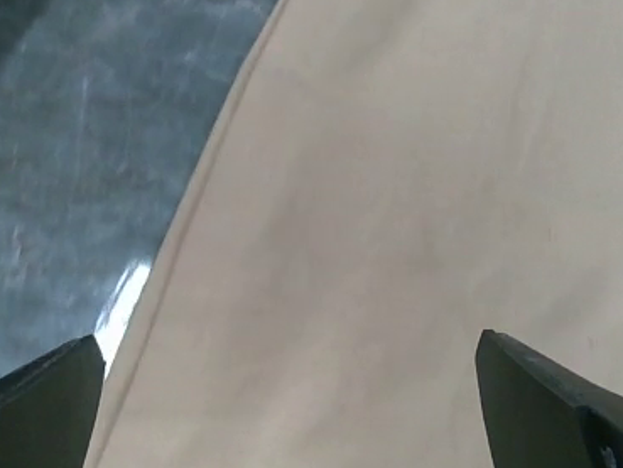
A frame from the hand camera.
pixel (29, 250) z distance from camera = 0.258 metres
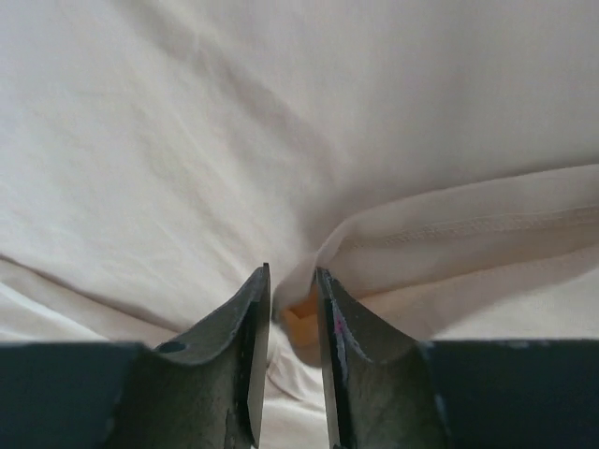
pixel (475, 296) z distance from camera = 0.146 metres
